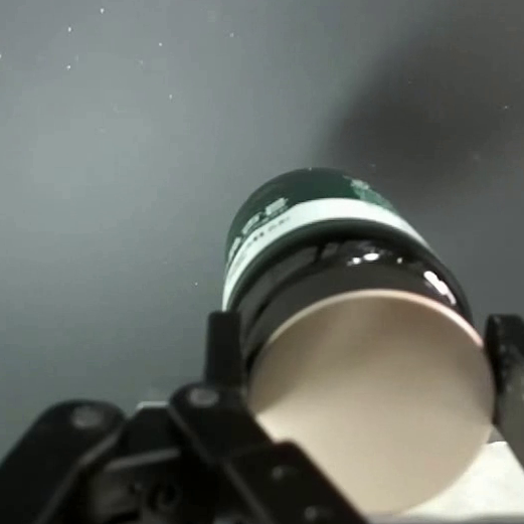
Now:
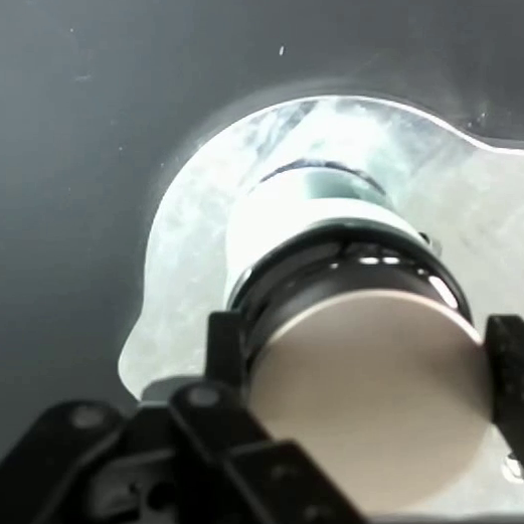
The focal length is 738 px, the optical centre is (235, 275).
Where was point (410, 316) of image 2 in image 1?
moved
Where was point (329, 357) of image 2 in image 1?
moved
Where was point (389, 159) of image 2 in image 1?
out of view
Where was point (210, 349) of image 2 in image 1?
on the gripper
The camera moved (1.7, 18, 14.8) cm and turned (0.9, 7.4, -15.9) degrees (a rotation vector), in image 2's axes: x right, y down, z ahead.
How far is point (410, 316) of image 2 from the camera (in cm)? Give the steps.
In image 1: it moved, so can't triangulate
Depth: about 15.0 cm
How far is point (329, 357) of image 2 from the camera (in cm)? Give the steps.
In image 1: it moved, so can't triangulate
Depth: about 15.3 cm
